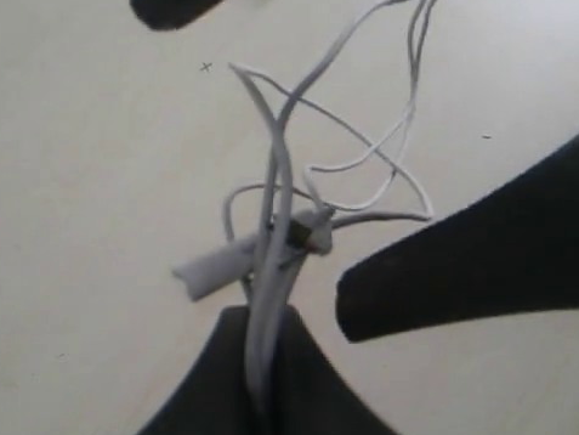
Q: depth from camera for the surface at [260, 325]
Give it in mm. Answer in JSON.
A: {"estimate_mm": 106}
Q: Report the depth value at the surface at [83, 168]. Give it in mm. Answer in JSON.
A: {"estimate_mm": 379}
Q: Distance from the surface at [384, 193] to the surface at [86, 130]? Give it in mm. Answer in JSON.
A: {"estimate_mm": 199}
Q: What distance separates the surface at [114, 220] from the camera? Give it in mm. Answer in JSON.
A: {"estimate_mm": 367}
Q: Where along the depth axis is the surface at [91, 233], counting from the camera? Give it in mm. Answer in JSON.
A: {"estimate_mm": 363}
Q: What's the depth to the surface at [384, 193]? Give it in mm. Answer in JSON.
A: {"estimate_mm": 381}
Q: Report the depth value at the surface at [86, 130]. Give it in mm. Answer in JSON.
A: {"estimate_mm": 389}
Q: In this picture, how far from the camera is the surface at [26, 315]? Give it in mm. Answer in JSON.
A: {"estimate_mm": 344}
